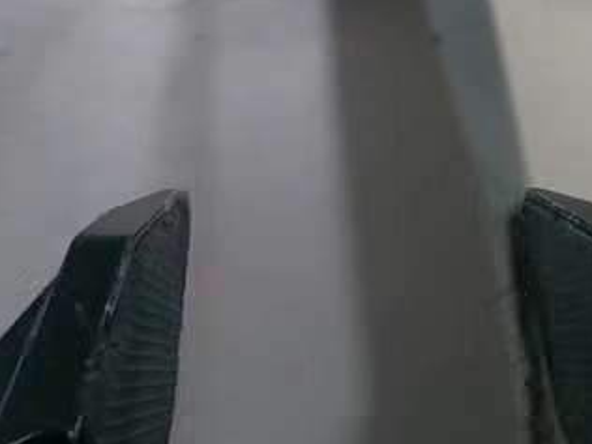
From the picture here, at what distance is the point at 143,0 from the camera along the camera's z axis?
0.176 m

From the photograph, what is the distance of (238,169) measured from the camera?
14.9 cm

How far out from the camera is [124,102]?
16.1 cm

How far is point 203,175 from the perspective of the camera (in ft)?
0.491

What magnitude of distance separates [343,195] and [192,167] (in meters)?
0.033

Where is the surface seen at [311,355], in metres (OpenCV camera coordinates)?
(0.003, 0.021, 0.123)

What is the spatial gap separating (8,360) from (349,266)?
7.2 centimetres

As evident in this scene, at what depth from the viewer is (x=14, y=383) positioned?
6.5 centimetres

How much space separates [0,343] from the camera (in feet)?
0.225

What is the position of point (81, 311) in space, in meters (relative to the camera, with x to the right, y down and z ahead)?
(-0.020, 0.008, 0.070)

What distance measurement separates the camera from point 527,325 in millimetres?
93

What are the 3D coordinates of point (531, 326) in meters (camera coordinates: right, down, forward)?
(0.029, 0.013, 0.092)

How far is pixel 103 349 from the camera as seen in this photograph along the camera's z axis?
0.223 feet

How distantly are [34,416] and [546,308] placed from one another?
0.058 metres

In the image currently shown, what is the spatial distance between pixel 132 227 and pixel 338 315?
0.051 m

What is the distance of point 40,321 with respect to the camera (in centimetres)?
7.0
